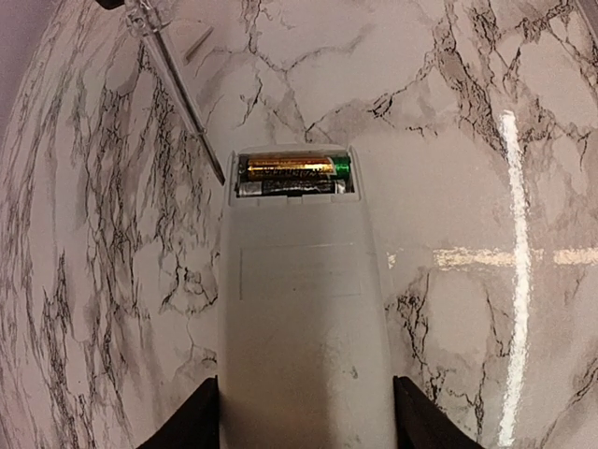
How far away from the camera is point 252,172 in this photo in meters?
0.121

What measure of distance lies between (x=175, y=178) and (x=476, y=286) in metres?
0.167

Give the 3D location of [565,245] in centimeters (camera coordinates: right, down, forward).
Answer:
(11.0, 0.6, 10.2)

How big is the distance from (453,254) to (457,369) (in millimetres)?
48

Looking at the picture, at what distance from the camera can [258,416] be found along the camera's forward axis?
78mm

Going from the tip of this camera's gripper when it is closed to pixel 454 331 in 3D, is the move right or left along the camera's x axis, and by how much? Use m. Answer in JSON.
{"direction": "right", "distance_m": 0.060}

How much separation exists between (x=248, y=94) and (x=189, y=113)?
0.139 feet

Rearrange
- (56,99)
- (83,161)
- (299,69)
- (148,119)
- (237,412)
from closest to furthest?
(237,412)
(299,69)
(148,119)
(83,161)
(56,99)

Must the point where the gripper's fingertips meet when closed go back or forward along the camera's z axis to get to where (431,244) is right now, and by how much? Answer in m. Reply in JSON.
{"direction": "forward", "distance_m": 0.030}

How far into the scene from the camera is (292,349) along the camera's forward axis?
0.283ft

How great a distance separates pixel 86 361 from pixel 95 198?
0.417ft

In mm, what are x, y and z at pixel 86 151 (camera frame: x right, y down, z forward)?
(-185, -68, 218)

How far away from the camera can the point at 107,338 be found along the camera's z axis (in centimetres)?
18.3

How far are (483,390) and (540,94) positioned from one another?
136mm

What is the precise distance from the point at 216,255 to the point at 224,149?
57 millimetres

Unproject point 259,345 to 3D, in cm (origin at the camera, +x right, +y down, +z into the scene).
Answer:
(-1.3, 3.3, 8.7)

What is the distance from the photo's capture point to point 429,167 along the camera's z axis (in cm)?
12.7

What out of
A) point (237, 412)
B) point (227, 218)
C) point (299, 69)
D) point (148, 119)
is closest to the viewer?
point (237, 412)

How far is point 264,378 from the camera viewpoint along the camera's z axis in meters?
0.083

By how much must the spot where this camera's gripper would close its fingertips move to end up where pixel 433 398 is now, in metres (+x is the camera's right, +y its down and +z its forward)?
(0.053, 0.018, 0.021)

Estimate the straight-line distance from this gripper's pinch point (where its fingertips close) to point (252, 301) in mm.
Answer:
36

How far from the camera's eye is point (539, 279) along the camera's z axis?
10.5 cm

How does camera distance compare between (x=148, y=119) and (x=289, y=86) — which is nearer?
(x=289, y=86)

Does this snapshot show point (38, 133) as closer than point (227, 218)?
No

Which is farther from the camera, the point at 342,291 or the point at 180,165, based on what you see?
the point at 180,165

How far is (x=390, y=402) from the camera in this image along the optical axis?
0.259 feet

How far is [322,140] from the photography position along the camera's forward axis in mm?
145
